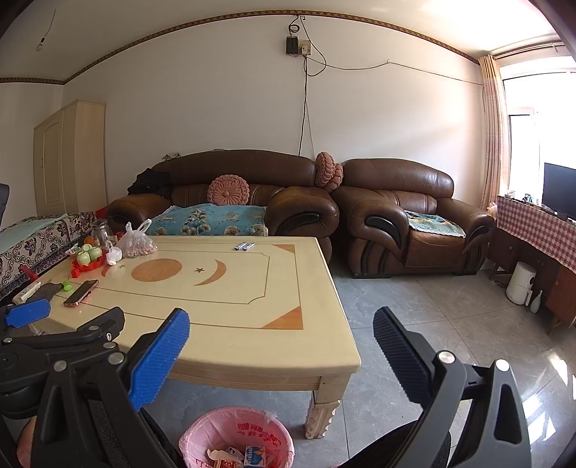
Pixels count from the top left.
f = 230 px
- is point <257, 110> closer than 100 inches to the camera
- yep
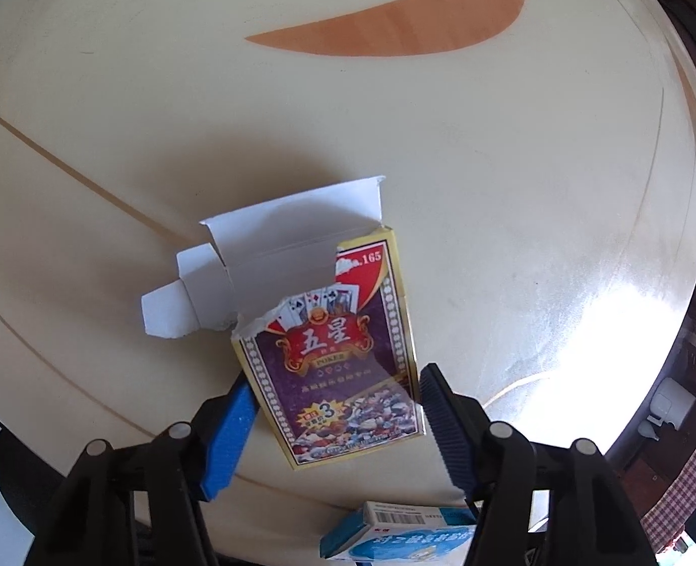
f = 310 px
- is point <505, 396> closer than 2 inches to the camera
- nope
